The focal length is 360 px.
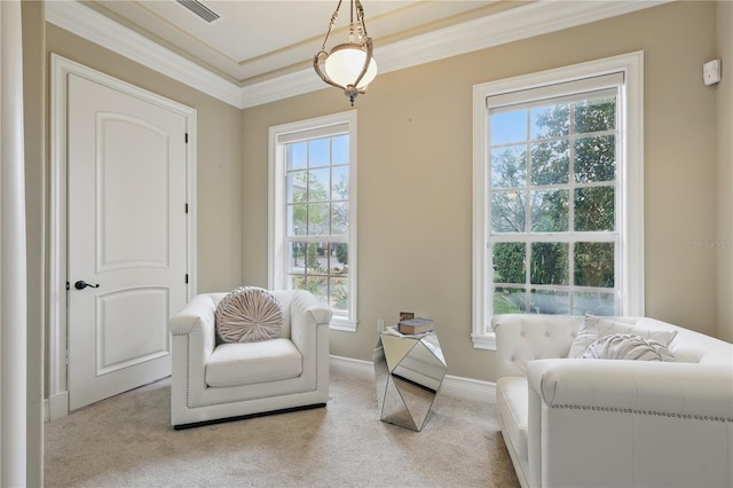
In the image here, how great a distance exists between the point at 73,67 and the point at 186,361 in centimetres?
211

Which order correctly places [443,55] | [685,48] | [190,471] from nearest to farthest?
[190,471] → [685,48] → [443,55]

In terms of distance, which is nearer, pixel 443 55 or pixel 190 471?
pixel 190 471

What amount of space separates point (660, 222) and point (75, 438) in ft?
12.1

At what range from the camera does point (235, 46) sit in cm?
306

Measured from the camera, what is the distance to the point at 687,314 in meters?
2.13

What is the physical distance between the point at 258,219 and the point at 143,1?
1.91 metres

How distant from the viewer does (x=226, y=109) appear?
365cm

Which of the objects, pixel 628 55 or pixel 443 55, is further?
pixel 443 55

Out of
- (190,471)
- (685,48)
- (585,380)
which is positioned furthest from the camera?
(685,48)

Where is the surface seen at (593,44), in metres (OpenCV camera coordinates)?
(1.48, -1.30, 2.37)

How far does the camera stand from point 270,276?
361 centimetres

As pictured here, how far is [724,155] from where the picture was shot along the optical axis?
200cm

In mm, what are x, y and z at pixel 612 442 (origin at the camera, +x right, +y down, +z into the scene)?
(746, 603, 1105)

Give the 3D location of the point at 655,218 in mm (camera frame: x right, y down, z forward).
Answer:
(1751, -156, 2205)

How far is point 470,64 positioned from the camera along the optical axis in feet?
8.94

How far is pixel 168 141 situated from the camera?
3.09m

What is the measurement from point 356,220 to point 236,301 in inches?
46.7

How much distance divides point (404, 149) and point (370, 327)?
1509mm

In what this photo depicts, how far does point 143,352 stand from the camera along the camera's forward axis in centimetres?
290

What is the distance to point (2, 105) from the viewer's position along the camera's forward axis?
0.59 m

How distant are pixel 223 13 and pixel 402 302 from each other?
254cm
